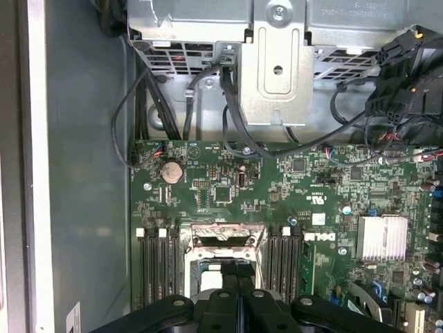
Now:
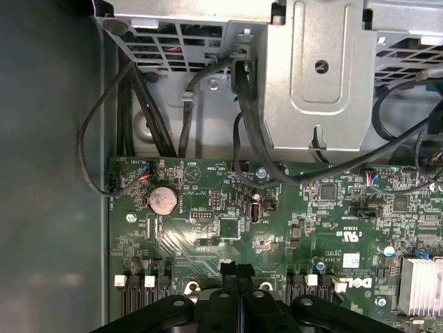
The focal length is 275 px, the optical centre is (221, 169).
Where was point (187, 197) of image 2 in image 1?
[190, 170]
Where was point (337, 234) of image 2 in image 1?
[307, 198]
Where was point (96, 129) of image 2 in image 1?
[122, 118]
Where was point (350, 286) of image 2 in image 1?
[318, 239]
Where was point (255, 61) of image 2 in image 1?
[235, 66]
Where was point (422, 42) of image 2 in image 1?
[347, 52]
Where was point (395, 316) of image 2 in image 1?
[354, 263]
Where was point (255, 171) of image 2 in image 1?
[242, 150]
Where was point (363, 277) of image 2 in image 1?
[328, 232]
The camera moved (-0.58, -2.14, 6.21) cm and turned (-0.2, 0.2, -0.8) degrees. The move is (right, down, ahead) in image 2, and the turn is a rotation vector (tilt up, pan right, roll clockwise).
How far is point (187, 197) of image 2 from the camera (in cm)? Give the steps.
Match in image 1: (190, 170)
Lens distortion: small
Corrected for the turn = (190, 170) rotated by (0.2, -0.2, 0.8) degrees = (189, 169)
Shift in y = 169 - 197 = -28 px
Pixels from centre = 169 - 169 = 0 px
Depth = (focal length * move down - pixels from centre * move ahead) / shift = (275 * (-2.14) - 0 * 6.21) / (-28) = (-588.5 - 0) / (-28) = -588.5 / (-28) = 21.0 cm
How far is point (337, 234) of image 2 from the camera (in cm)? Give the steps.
Match in image 1: (307, 198)
Lens distortion: small
Corrected for the turn = (307, 198) rotated by (0.2, -0.2, 0.8) degrees = (306, 198)
Shift in y = 198 - 234 = -36 px
Pixels from centre = 198 - 169 = 29 px
Depth = (focal length * move down - pixels from centre * move ahead) / shift = (275 * (-2.14) - 29 * 6.21) / (-36) = (-588.5 - 180.09) / (-36) = -768.59 / (-36) = 21.3 cm
